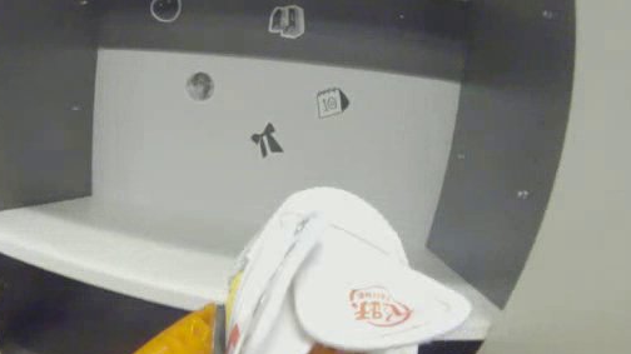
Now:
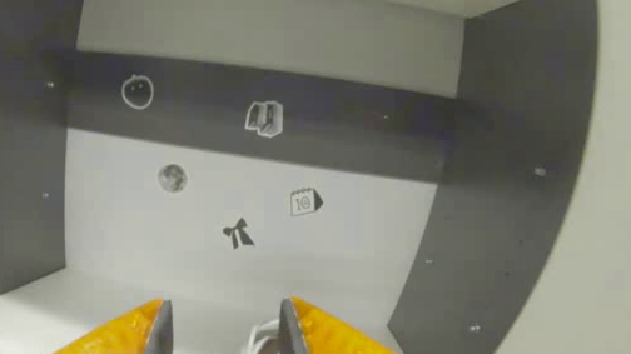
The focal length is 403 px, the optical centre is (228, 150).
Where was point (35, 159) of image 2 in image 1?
[66, 79]
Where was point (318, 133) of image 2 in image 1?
[340, 33]
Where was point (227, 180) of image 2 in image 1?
[253, 84]
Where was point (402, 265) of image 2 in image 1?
[435, 171]
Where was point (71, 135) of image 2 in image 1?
[102, 55]
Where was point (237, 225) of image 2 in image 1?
[265, 131]
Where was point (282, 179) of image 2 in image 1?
[307, 80]
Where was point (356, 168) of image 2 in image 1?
[378, 67]
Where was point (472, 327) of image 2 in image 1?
[516, 193]
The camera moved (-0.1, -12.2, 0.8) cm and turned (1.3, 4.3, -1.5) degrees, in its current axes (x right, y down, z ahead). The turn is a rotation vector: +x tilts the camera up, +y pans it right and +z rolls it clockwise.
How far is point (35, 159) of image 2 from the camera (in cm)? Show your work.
Same point in image 1: (66, 79)
Lens distortion: too large to triangulate
Depth by eye ≈ 45.3 cm
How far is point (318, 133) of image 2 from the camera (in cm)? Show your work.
Same point in image 1: (340, 33)
Lens distortion: too large to triangulate
Depth by eye ≈ 46.3 cm
